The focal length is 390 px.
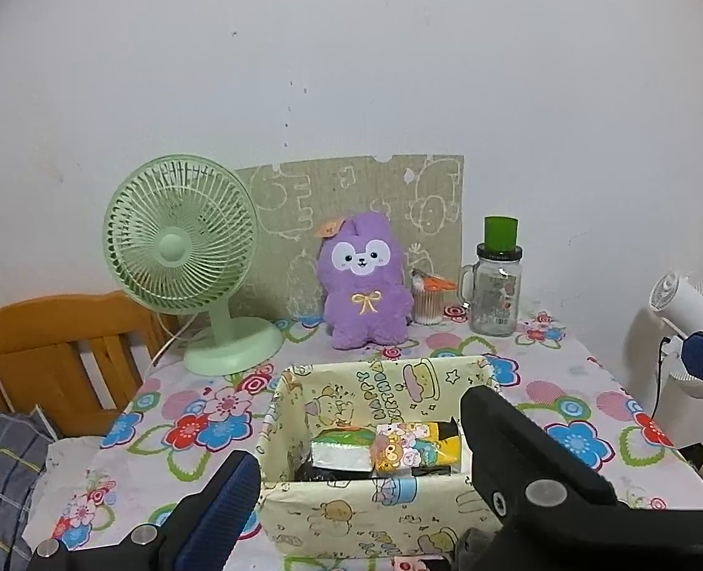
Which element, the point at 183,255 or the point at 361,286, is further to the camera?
the point at 361,286

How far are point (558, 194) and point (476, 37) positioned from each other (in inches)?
13.14

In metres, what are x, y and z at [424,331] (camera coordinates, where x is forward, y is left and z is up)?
(0.616, -0.119, -0.074)

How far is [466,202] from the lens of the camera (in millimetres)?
656

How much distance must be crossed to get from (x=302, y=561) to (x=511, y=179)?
25.91 inches

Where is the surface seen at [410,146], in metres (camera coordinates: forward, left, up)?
(0.624, -0.094, 0.241)

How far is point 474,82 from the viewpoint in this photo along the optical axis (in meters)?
0.582

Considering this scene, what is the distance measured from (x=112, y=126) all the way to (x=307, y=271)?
0.491 metres

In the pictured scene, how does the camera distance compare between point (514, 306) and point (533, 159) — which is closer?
point (514, 306)

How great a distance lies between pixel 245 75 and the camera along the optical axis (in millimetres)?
577

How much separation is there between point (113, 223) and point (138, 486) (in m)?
0.319

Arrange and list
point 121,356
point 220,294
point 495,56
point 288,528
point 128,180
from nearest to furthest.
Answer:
point 288,528 → point 128,180 → point 220,294 → point 495,56 → point 121,356

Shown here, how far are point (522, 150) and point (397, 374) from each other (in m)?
0.501

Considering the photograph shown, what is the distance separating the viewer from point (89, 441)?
1.728ft

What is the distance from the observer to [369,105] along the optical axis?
0.601 meters

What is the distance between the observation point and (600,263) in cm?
68.5

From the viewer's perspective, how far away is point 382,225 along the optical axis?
2.098 ft

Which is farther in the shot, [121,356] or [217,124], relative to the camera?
[121,356]

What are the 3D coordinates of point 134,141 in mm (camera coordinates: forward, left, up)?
(602, 407, 281)

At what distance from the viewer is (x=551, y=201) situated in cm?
64.9

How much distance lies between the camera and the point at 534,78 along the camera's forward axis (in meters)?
0.571

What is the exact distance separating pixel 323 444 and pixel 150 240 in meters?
0.325

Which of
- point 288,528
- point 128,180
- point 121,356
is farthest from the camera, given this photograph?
point 121,356
